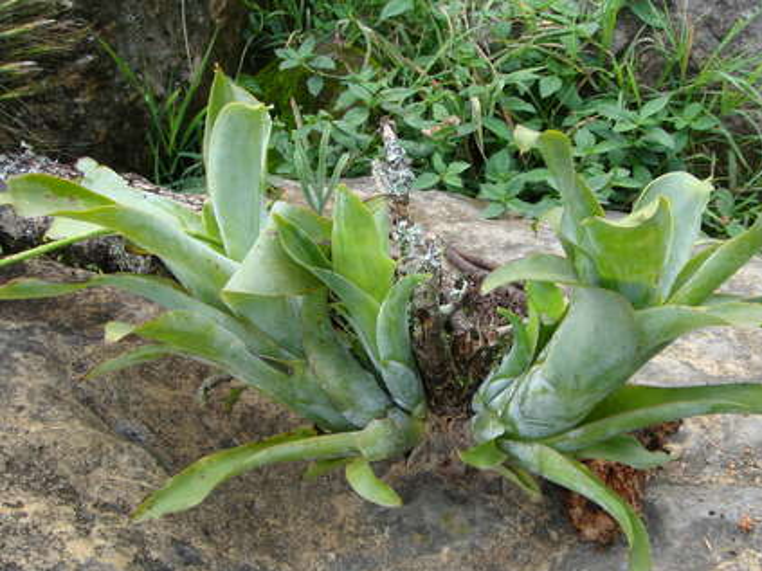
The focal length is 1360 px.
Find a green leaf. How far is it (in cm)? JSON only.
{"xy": [236, 465], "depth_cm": 111.8}
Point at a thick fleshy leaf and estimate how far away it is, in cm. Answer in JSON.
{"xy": [245, 364], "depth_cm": 117.7}
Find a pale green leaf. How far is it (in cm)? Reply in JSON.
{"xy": [238, 173], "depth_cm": 116.4}
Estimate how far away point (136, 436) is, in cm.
123.3
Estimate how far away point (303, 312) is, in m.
1.160
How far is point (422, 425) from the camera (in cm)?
123.0
